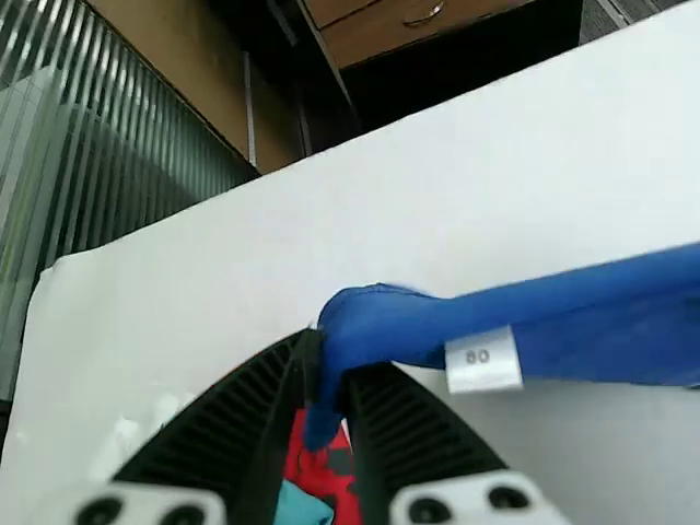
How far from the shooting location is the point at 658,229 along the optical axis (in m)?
0.369

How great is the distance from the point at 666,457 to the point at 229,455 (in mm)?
330

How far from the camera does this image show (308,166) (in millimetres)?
510

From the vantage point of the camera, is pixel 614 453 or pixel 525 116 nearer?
pixel 614 453

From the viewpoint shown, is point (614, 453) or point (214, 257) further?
point (214, 257)

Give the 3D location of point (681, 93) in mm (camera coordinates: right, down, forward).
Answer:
(283, -134, 409)

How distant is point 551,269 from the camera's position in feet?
1.256

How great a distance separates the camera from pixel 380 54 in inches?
49.68

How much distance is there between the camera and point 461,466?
82 mm

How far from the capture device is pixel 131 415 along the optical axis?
46.1 cm

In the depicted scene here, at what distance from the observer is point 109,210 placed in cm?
78.7

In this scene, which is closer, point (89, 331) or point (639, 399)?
point (639, 399)

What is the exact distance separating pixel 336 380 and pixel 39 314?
1.901ft

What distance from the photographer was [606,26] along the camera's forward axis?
4.845 ft

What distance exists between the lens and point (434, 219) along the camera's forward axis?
43.3cm

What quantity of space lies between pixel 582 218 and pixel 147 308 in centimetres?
40.9

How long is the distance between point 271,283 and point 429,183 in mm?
172

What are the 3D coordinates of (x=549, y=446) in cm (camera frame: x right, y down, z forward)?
(14.0, 12.7, 33.2)

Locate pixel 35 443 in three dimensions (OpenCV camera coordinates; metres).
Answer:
(-0.310, 0.191, 0.509)

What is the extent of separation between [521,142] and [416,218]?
0.367 ft

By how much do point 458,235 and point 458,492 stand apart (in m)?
0.360
